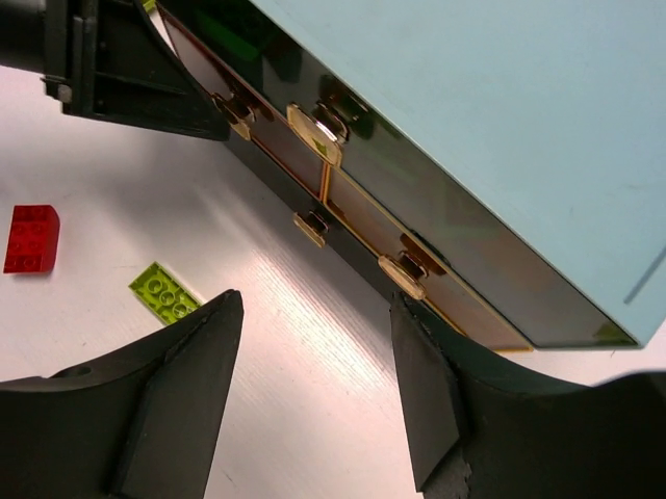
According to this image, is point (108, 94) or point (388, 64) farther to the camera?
point (108, 94)

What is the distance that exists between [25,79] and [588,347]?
1.788ft

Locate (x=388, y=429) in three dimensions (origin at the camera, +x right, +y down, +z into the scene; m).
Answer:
(0.049, 0.153, 0.357)

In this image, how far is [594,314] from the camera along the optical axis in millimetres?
148

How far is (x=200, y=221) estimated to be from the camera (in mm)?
394

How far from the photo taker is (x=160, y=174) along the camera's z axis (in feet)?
1.327

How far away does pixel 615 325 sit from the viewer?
14.4 centimetres

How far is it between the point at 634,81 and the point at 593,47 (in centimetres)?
2.4

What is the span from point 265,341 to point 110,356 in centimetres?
28.7

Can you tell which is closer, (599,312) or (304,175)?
(599,312)

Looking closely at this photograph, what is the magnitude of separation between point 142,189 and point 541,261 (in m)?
0.370

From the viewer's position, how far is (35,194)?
0.390 metres

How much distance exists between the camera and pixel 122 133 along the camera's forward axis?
0.413 m

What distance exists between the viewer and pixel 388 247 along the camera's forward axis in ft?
0.889

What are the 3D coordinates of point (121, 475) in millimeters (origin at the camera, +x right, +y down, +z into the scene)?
(-37, 38, 69)

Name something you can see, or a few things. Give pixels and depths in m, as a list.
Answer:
- yellow-green lego [164,291]: 0.357 m
- drawer knob [401,276]: 0.254 m
- red lego [31,240]: 0.359 m

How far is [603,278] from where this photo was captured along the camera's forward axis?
0.487 feet
